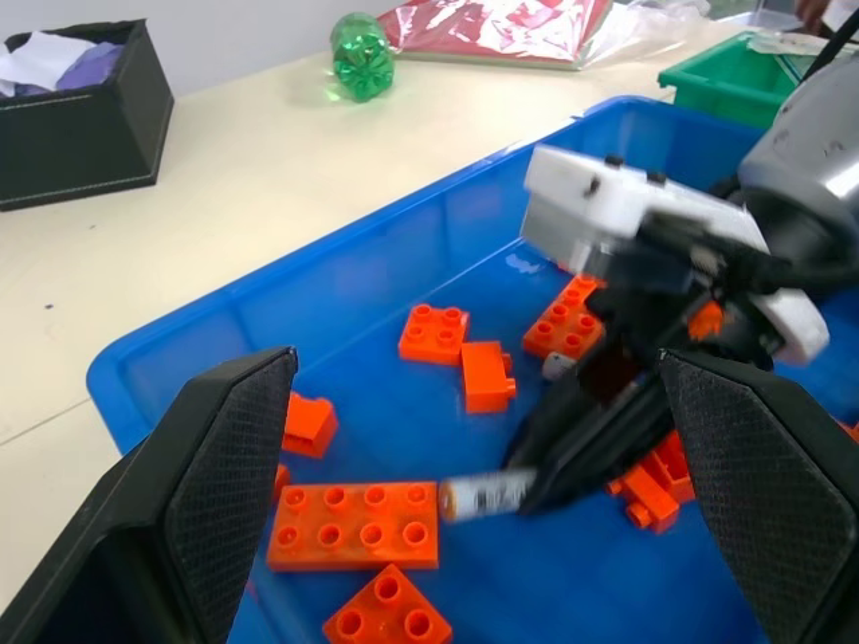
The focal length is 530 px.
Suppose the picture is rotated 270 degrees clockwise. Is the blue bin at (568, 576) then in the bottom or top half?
top

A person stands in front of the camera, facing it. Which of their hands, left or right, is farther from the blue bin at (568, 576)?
right

